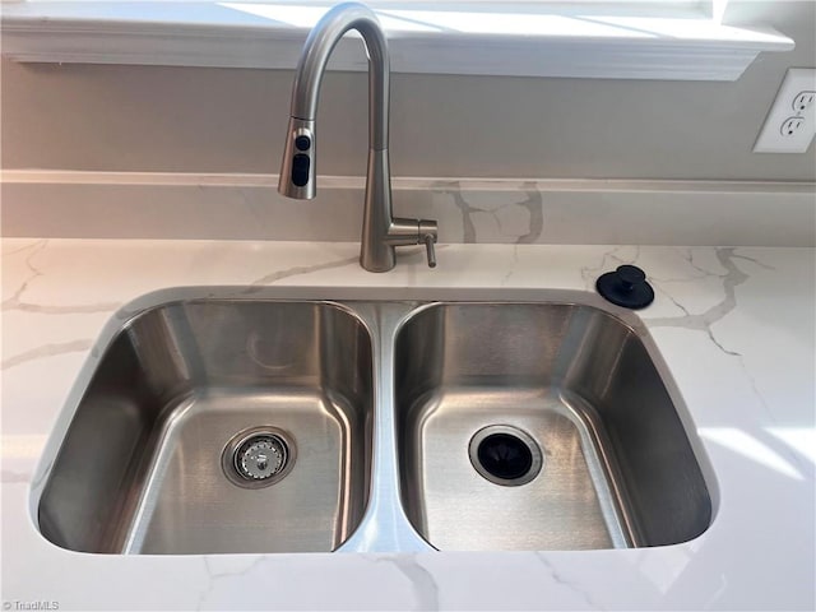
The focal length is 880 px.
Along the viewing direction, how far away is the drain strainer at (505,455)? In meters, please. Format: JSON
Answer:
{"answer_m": 1.159}
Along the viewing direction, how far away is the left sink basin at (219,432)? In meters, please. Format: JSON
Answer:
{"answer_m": 1.174}
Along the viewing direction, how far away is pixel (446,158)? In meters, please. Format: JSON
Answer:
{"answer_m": 1.151}
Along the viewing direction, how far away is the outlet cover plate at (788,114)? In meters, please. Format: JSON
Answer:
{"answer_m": 1.128}
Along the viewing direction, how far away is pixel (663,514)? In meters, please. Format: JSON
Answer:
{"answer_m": 1.023}
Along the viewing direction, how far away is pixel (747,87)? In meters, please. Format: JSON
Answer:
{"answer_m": 1.105}
